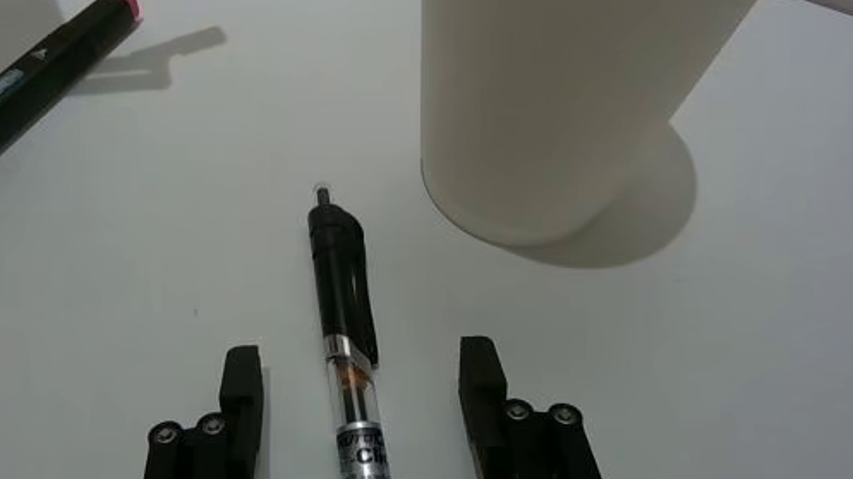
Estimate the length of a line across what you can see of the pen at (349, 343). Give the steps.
Real span ≈ 1.4 cm
Edges: (323, 347), (374, 341)
Apparent span = sqrt((374 - 323)^2 + (347 - 341)^2) = 51 px
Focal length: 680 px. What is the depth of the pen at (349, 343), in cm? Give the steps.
Distance from the camera = focal length * real span / apparent span = 680 * 1.4 / 51 = 18.7 cm
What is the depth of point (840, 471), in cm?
18.7
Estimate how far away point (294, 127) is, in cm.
25.2
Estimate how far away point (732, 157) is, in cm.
25.0
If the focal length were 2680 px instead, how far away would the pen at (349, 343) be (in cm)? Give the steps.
Distance from the camera = focal length * real span / apparent span = 2680 * 1.4 / 51 = 73.6 cm
